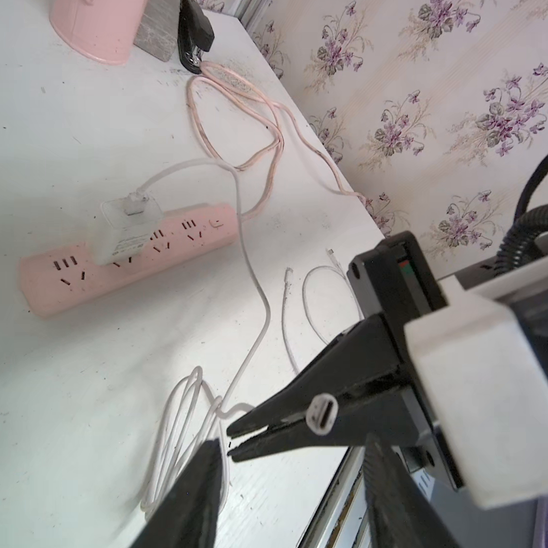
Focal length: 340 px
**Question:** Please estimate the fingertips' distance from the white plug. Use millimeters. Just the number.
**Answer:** 42

